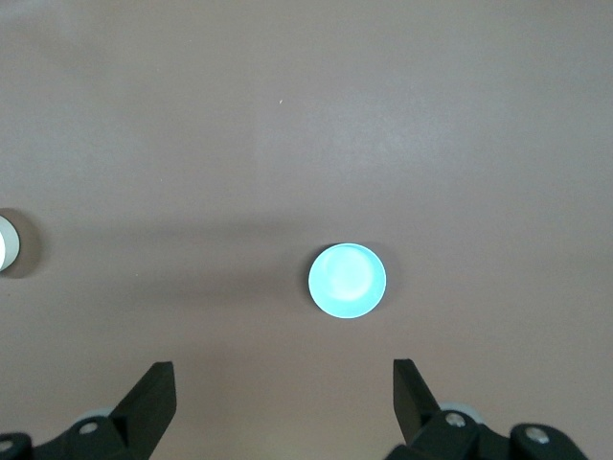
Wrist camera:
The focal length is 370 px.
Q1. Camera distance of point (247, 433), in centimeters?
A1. Roughly 66.3 centimeters from the viewpoint.

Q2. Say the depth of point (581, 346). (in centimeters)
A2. Roughly 62.4 centimeters.

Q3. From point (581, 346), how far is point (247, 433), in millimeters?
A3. 600 millimeters

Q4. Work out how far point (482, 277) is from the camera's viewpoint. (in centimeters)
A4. Roughly 60.7 centimeters.

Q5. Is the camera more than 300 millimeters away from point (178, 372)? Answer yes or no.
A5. yes

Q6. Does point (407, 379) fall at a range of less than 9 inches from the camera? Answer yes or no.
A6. yes

